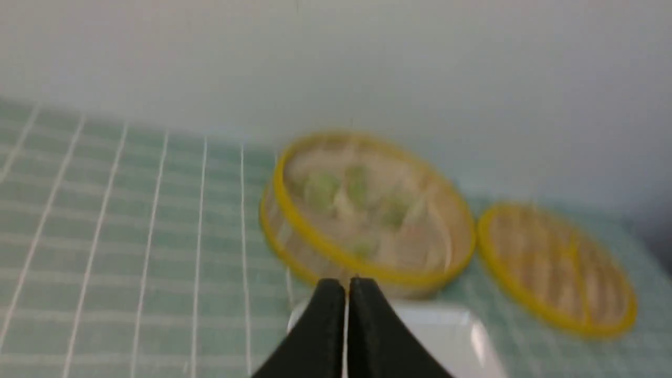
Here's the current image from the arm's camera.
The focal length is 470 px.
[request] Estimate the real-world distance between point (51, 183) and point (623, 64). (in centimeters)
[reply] Approximately 71.7 centimeters.
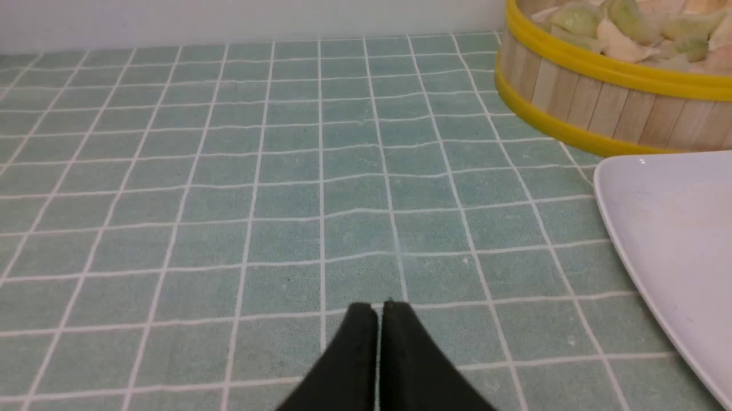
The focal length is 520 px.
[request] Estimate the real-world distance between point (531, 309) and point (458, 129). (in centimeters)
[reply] Approximately 18.2 centimeters.
